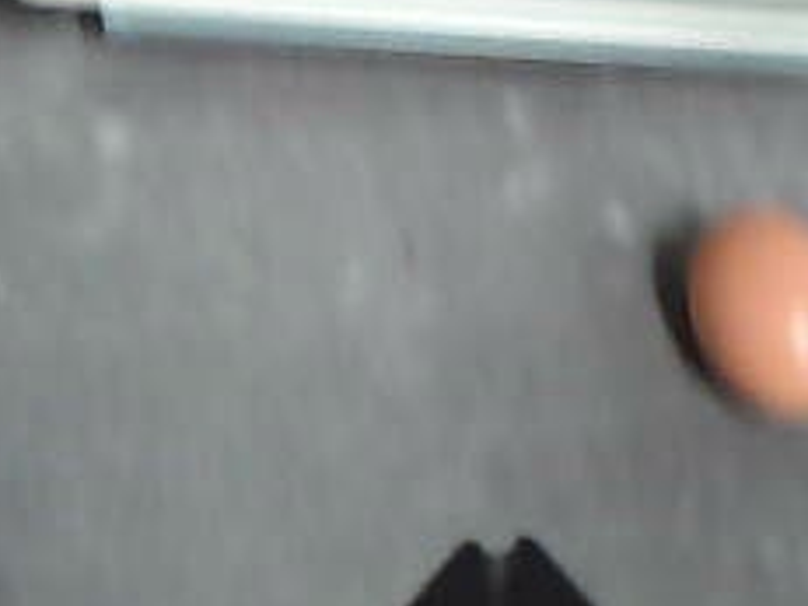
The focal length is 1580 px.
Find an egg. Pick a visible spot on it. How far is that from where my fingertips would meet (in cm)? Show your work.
Where the fingertips would meet: pixel (514, 583), depth ≈ 12.3 cm
Egg: pixel (767, 285), depth ≈ 42.7 cm
Ahead = object depth − fingertip depth = 42.7 − 12.3 = 30.4 cm
Right of the fingertips ≈ 7.1 cm
Down from the fingertips ≈ -0.7 cm
Distance = √(ahead² + right² + down²) = √(30.4² + 7.1² + (-0.7)²) = 31.2 cm
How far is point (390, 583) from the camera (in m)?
0.357
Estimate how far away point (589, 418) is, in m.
0.411
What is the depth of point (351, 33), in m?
0.419
